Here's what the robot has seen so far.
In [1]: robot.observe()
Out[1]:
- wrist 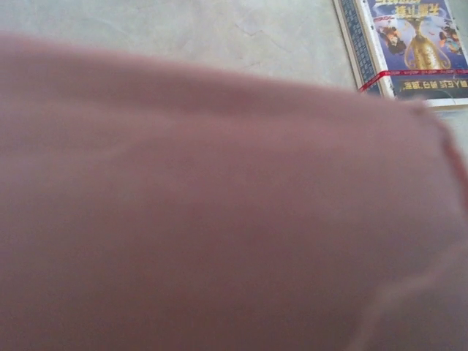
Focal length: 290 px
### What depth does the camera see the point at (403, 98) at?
5.3 inches

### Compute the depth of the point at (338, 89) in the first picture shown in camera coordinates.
5.9 inches

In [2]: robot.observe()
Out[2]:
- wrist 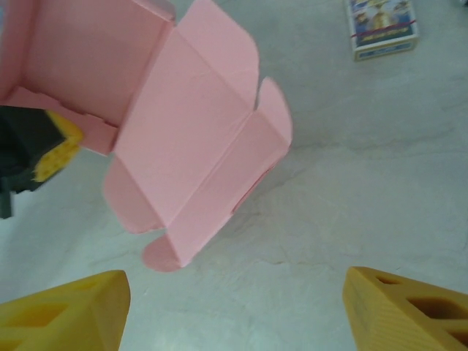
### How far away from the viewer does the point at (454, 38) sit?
11.2 inches

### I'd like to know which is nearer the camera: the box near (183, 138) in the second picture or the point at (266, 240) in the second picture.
the box near (183, 138) in the second picture

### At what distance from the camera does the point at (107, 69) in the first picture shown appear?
4.8 inches

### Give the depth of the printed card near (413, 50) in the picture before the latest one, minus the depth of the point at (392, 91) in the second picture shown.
-5.9 inches

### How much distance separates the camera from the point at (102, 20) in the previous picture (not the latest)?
5.1 inches

